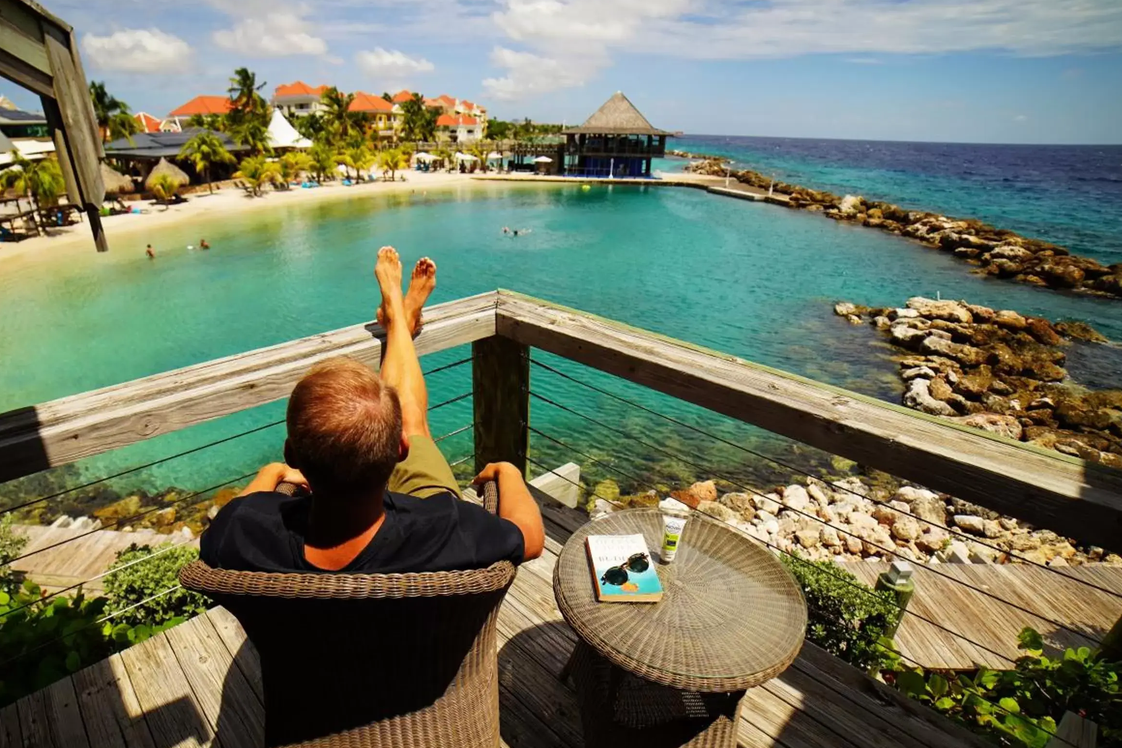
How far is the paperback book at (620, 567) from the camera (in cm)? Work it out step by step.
Edges: (587, 537), (661, 598)
Actual size ≈ 29.3 cm
Size in the image = √((661 - 587)² + (598 - 537)²) = 96 px
Focal length ≈ 570 px
Distance from the camera = focal length · actual size / size in the image = 570 · 29.3 / 96 = 174.0 cm
